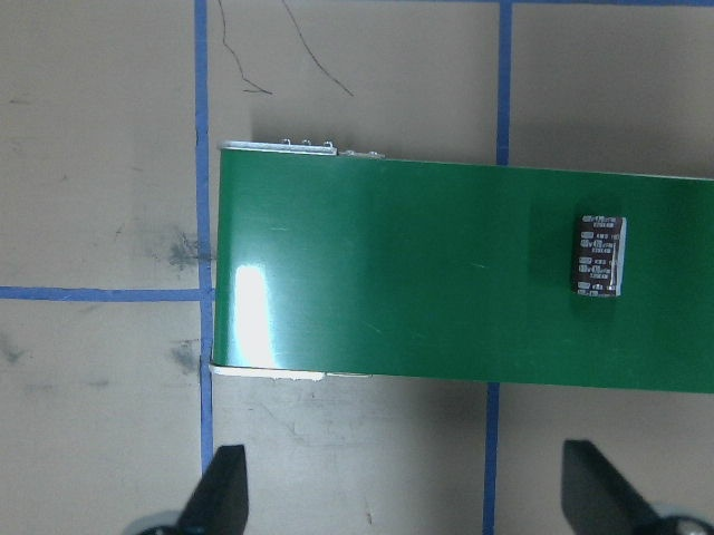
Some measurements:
the spot at pixel (x=69, y=59) depth (centimeters) = 41.3
depth to the spot at pixel (x=669, y=208) (centimeters) = 35.9
camera depth of the spot at pixel (x=107, y=376) (centimeters) = 43.4
the spot at pixel (x=7, y=153) distance to camera (centimeters) = 41.9
Euclidean the spot at pixel (x=69, y=59)–the spot at pixel (x=7, y=153) (centimeters) = 9.2
distance the spot at pixel (x=107, y=376) to the spot at pixel (x=669, y=208) (centimeters) = 45.5
distance from camera to the spot at pixel (x=206, y=298) (centimeters) = 42.9
the spot at pixel (x=210, y=183)–the spot at pixel (x=206, y=298) distance (centimeters) = 9.5
